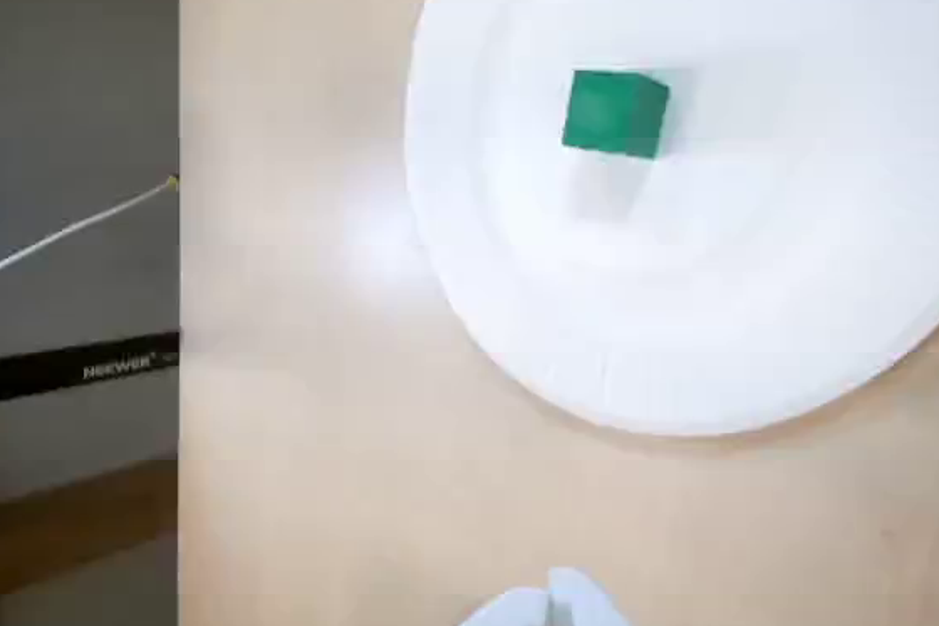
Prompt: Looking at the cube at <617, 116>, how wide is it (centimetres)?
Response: Around 2.9 centimetres

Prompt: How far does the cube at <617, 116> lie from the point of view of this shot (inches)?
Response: Around 6.7 inches

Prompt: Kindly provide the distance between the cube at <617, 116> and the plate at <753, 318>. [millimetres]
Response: Around 69 millimetres

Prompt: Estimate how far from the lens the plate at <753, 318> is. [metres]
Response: Around 0.165 metres

